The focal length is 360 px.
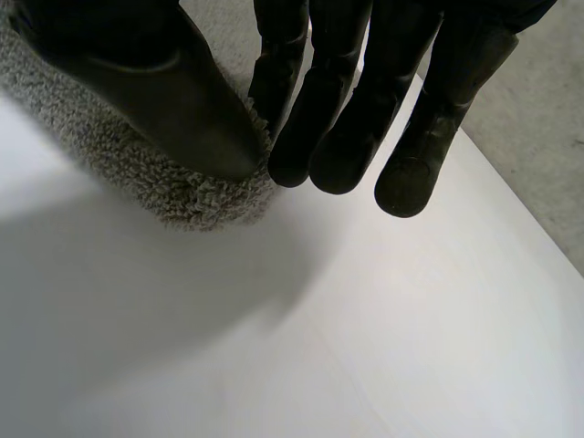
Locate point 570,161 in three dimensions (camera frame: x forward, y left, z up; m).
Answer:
(0.527, -0.417, 0.080)

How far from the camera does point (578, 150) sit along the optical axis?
51.7 cm

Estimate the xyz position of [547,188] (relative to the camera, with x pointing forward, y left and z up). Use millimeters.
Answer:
(553, -402, 43)

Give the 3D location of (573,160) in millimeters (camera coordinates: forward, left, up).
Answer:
(524, -419, 82)

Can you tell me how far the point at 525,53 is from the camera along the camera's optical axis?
0.517 metres

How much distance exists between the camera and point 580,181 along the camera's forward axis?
1.728 ft

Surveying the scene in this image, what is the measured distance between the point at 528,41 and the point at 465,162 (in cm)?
19.9

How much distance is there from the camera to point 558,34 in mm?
491

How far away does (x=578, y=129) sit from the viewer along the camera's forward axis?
510 mm

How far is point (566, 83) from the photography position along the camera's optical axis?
0.502m

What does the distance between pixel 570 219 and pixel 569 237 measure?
30mm

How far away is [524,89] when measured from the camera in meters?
0.531

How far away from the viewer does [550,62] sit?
0.505m

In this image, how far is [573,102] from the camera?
50.4 cm

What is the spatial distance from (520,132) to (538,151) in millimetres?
38
